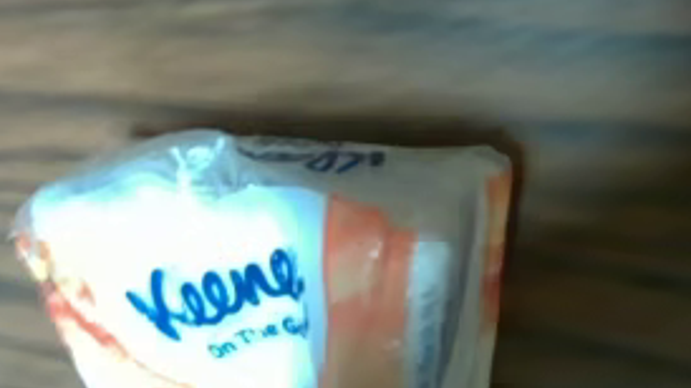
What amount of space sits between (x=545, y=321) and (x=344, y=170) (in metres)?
0.03

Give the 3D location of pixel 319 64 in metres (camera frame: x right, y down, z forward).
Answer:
(-0.003, -0.015, 0.095)

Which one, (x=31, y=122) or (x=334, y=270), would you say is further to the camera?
(x=31, y=122)

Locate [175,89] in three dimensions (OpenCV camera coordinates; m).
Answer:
(-0.021, -0.013, 0.104)

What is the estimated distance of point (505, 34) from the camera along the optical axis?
86 mm

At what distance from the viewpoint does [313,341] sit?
8.4 cm

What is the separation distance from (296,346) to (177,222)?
0.02 m

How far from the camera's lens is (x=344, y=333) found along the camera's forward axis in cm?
8.2

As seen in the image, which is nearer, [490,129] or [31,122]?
[490,129]

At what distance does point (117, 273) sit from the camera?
3.73 inches

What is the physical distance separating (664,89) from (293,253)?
0.04 metres

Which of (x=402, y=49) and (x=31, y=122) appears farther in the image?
(x=31, y=122)

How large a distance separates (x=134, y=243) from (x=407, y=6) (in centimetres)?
4.0

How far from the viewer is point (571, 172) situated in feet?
0.29

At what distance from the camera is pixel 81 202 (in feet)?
0.31

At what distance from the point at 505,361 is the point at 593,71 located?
3.7 centimetres

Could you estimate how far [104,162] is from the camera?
98mm

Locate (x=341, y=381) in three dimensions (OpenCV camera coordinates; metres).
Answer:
(0.000, 0.019, 0.082)

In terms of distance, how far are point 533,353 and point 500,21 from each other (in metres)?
0.04

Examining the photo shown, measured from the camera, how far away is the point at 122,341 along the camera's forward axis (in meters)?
0.10

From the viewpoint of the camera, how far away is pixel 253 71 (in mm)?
99
